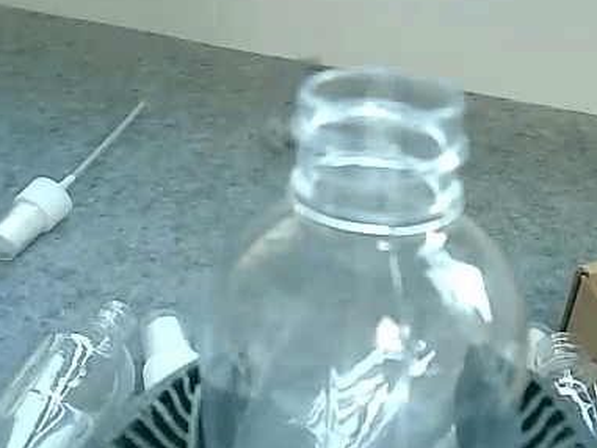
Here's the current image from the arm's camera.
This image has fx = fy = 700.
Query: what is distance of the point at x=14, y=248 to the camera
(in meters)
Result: 0.336
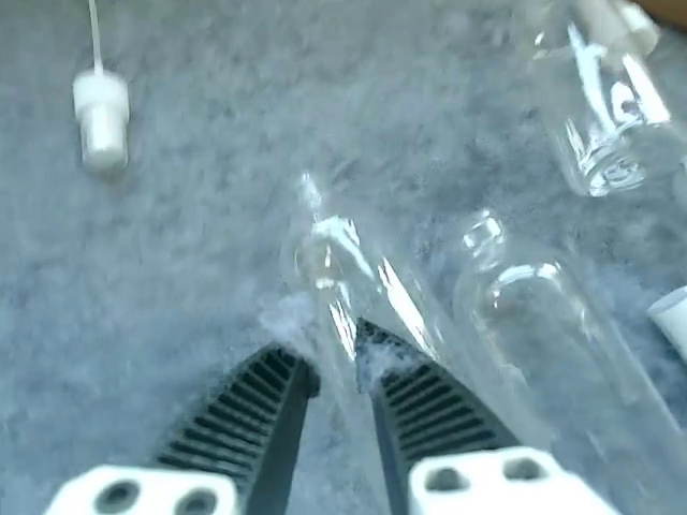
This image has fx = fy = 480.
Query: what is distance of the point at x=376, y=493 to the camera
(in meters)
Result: 0.152
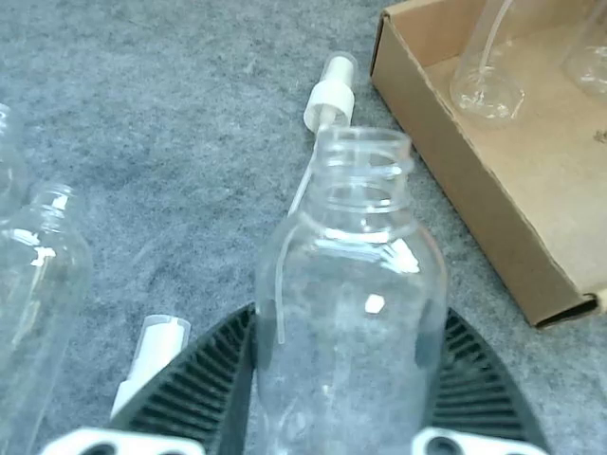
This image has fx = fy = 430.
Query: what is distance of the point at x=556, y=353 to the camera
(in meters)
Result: 0.173
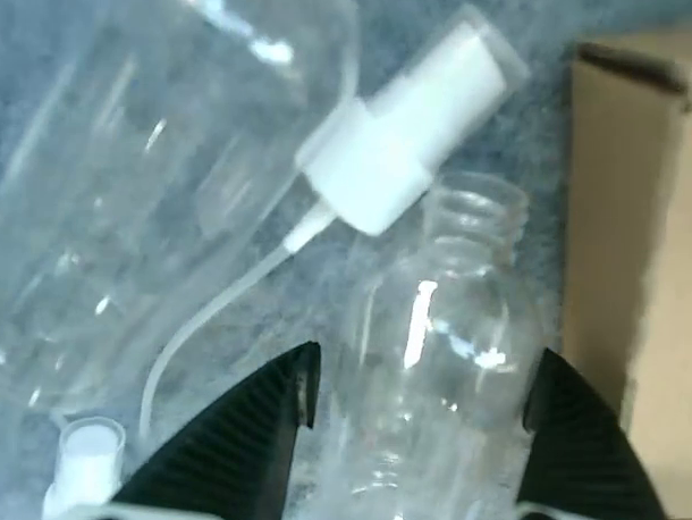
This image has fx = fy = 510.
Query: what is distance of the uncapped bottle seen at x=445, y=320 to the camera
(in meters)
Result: 0.125
